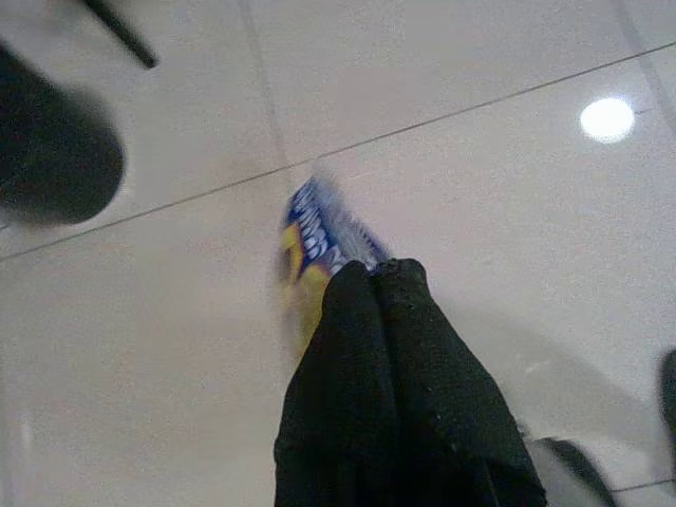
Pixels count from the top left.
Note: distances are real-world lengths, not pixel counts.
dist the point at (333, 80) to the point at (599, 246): 0.445m.
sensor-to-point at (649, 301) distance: 0.536m.
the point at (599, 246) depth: 0.557m.
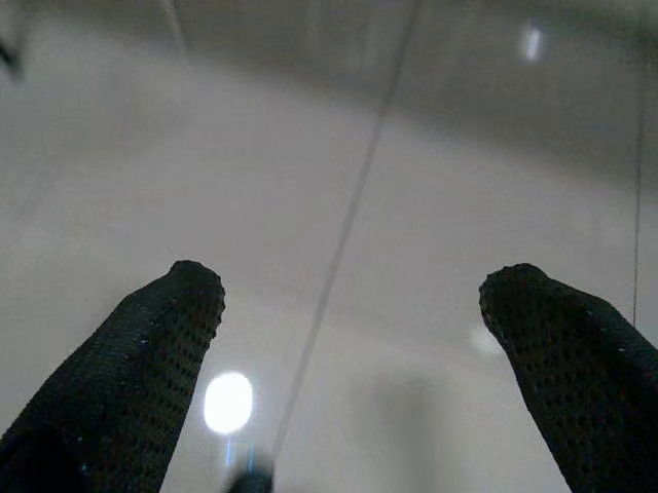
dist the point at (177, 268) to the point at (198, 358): 0.021m.
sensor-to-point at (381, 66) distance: 0.866m.
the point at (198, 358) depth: 0.088m.
